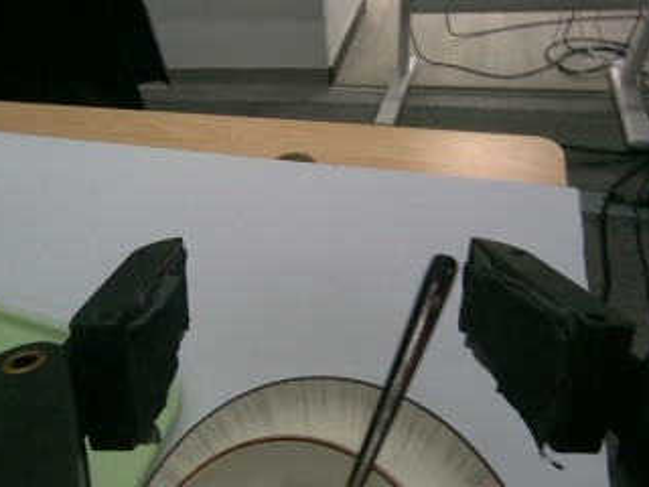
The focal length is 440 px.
Seen from the camera, point (501, 149) lies at a depth of 446 mm.
Seen from the camera, point (130, 236) lies at a depth of 375 mm.
Seen from the camera, point (599, 84) lies at a depth of 1639 mm.
Seen from the camera, point (463, 175) lies at a depth of 423 mm.
